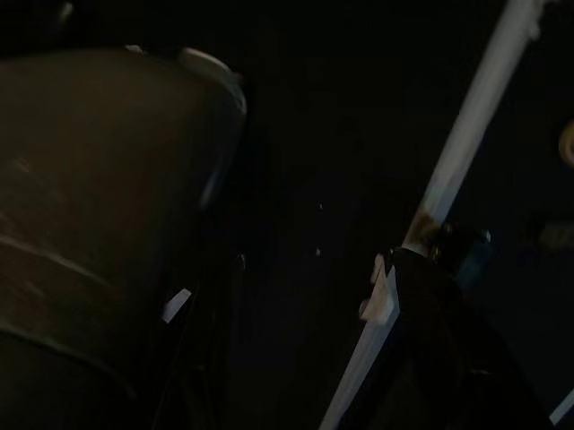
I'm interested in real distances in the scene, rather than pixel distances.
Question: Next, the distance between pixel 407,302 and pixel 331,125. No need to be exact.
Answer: I'd say 32 cm.

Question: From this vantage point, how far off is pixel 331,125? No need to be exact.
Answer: Close to 39 cm.

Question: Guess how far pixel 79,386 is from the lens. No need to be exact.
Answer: 11 cm, roughly.

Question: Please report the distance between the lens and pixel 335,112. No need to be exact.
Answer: It's about 39 cm away.

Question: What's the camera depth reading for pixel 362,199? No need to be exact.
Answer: Pixel 362,199 sits about 41 cm away.

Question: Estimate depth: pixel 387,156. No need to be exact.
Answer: Pixel 387,156 sits about 40 cm away.

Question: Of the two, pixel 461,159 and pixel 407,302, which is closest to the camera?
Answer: Should be pixel 407,302.

